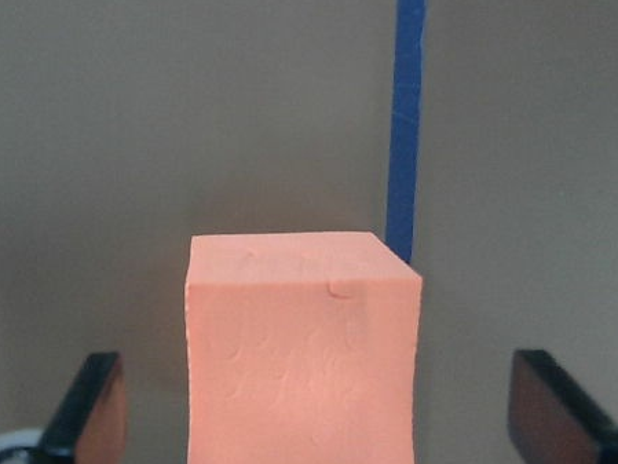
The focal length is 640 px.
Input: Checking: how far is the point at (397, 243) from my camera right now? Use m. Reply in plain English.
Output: Along the camera's viewing axis, the point at (397, 243) is 0.230 m out.
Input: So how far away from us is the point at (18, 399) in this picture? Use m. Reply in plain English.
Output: The point at (18, 399) lies at roughly 0.224 m from the camera.
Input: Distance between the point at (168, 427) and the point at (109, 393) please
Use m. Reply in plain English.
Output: In the real scene, the point at (168, 427) and the point at (109, 393) are separated by 0.109 m, point to point.
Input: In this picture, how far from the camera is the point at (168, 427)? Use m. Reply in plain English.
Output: Along the camera's viewing axis, the point at (168, 427) is 0.234 m out.
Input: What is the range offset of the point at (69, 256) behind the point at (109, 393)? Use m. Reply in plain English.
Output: The point at (69, 256) sits deeper in the scene than the point at (109, 393), by 0.084 m.
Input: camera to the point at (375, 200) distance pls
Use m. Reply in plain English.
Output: Measured from the camera, the point at (375, 200) is 0.226 m away.
